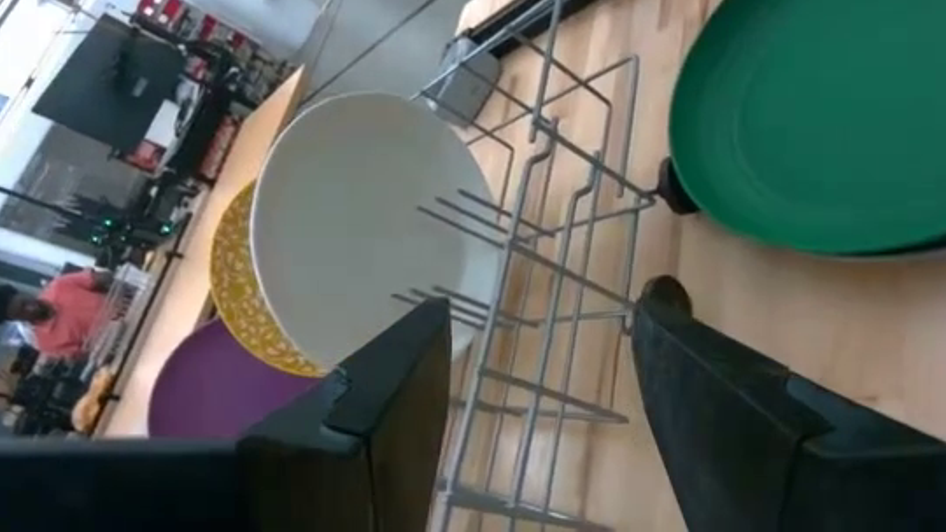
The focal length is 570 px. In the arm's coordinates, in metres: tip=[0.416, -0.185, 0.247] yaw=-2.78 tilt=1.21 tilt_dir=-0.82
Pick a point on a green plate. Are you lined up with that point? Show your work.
Green plate: at (859, 109)
Where the gripper would land if lowered straight down: (925, 527)
Offset right in the picture ≈ 0.064 m, after correcting for the viewing angle (in raw pixels, the point is left of the landing spot)
Offset up in the picture ≈ 0.216 m
Picture right, in the arm's axes = (cos(yaw), sin(yaw)) = (cos(-2.78), sin(-2.78)) = (-0.935, -0.354)
Picture up, in the arm's axes = (-sin(yaw), cos(yaw)) = (0.354, -0.935)
Move = offset right * picture right + offset up * picture up = 0.064 * (-0.935, -0.354) + 0.216 * (0.354, -0.935) = (0.017, -0.225) m
Target = tip + move = (0.416, -0.185) + (0.017, -0.225) = (0.433, -0.410) m
Distance to move = sqrt(0.017^2 + (-0.225)^2) = 0.226 m
Lined up (within 0.02 m)? 0.226 >= 0.02, so no
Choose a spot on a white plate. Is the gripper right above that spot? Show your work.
White plate: at (368, 156)
Where the gripper would land if lowered straight down: (925, 527)
Offset right in the picture ≈ -0.233 m
Offset up in the picture ≈ 0.276 m
Picture right, in the arm's axes = (cos(yaw), sin(yaw)) = (cos(-2.78), sin(-2.78)) = (-0.935, -0.354)
Picture up, in the arm's axes = (-sin(yaw), cos(yaw)) = (0.354, -0.935)
Move = offset right * picture right + offset up * picture up = -0.233 * (-0.935, -0.354) + 0.276 * (0.354, -0.935) = (0.316, -0.176) m
Target = tip + move = (0.416, -0.185) + (0.316, -0.176) = (0.732, -0.361) m
Distance to move = sqrt(0.316^2 + (-0.176)^2) = 0.362 m
Lined up (within 0.02 m)? 0.362 >= 0.02, so no
